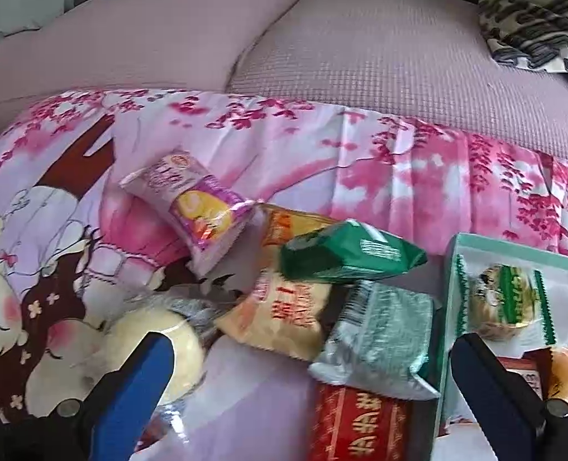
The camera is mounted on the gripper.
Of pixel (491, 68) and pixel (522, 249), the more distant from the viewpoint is pixel (491, 68).
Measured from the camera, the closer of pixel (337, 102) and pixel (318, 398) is pixel (318, 398).
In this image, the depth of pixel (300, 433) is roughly 17.3 centimetres.
